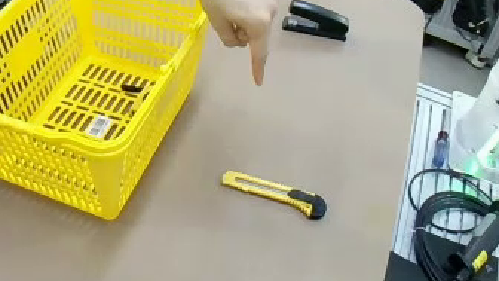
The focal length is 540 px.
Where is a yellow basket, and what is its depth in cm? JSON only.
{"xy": [67, 86], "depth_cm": 81.6}
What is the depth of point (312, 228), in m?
0.684
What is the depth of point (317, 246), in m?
0.668
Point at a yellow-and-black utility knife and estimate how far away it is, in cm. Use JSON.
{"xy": [308, 202], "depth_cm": 69.4}
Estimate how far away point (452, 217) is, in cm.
86.9
